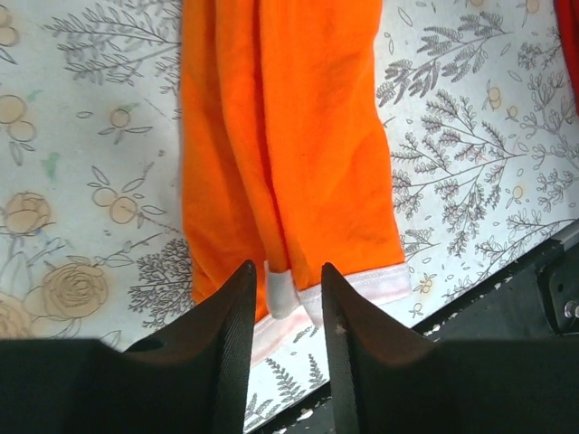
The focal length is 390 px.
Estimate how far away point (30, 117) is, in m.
0.164
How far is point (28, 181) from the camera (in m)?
0.166
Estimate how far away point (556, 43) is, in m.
0.265
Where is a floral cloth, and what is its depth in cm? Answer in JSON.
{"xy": [50, 257], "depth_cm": 17.2}
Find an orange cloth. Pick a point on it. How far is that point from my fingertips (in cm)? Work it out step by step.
Where the fingertips would meet: pixel (290, 270), depth ~ 14.9 cm
Orange cloth: pixel (287, 184), depth ~ 16.5 cm
Ahead = object depth - fingertip depth = 16.5 - 14.9 = 1.6 cm
Right of the fingertips ~ -0.2 cm
Down from the fingertips ~ -3.4 cm
Straight-line distance = sqrt(ahead**2 + right**2 + down**2) = sqrt(1.6**2 + (-0.2)**2 + (-3.4)**2) = 3.8 cm
